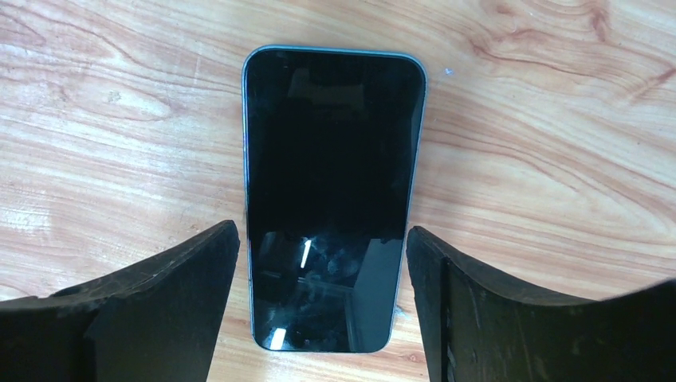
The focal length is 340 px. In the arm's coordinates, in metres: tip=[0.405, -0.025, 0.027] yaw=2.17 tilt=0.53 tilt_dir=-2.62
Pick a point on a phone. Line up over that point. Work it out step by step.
Phone: at (334, 99)
Going straight down, the gripper lands at: (321, 223)
Offset right in the picture ≈ 0.007 m
Offset up in the picture ≈ 0.055 m
Picture right, in the arm's axes = (cos(yaw), sin(yaw)) = (cos(2.17), sin(2.17)) = (-0.564, 0.826)
Picture up, in the arm's axes = (-sin(yaw), cos(yaw)) = (-0.826, -0.564)
Move = offset right × picture right + offset up × picture up = 0.007 × (-0.564, 0.826) + 0.055 × (-0.826, -0.564) = (-0.049, -0.025) m
Goal = tip + move = (0.405, -0.025) + (-0.049, -0.025) = (0.356, -0.050) m
Length of the move = √((-0.049)² + (-0.025)²) = 0.055 m
Lined up before the move (within 0.02 m)? 0.055 ≥ 0.02, so no
